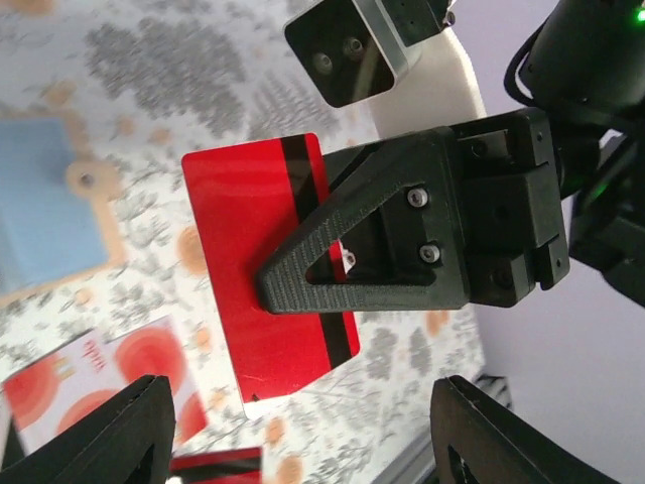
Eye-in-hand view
(1) Okay, the spot at pixel (516, 113) versus the spot at pixel (67, 268): which one's closer to the camera? Reply in plain English.
Solution: The spot at pixel (516, 113) is nearer.
(2) Quick one: the spot at pixel (226, 248) or the spot at pixel (182, 378), which is farther out from the camera? Reply in plain English.
Solution: The spot at pixel (182, 378).
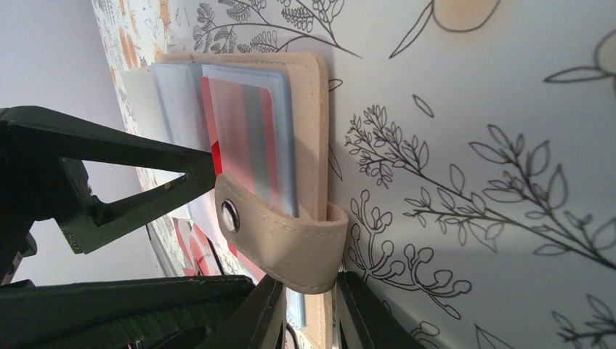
(3) Okay, the spot at pixel (252, 73) versus the spot at pixel (186, 262): which one's closer to the camera? Reply in plain English.
Solution: The spot at pixel (252, 73) is nearer.
(4) Quick one: the spot at pixel (160, 31) or the spot at pixel (433, 174), which is farther out from the camera? Reply in plain English.
Solution: The spot at pixel (160, 31).
